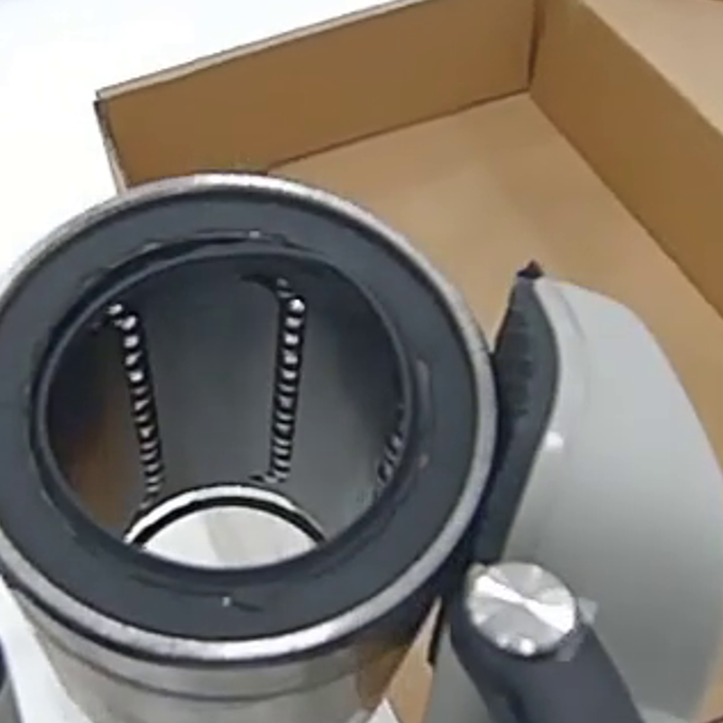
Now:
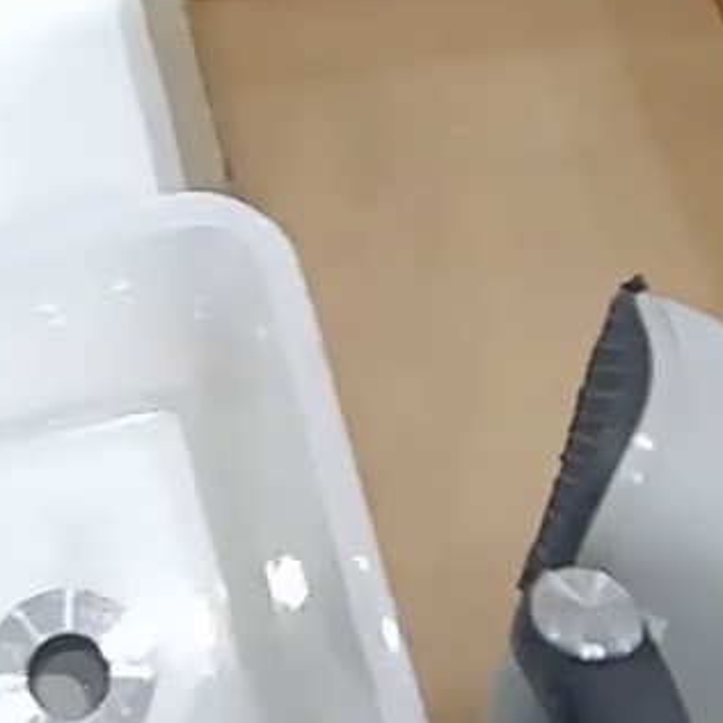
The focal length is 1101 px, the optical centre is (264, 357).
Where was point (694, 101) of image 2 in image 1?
[547, 188]
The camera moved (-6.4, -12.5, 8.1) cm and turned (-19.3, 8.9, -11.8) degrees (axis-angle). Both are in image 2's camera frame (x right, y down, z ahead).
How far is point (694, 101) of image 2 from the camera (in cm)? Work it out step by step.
Same point in image 1: (547, 188)
Lens distortion: too large to triangulate
Estimated depth ≈ 36.8 cm
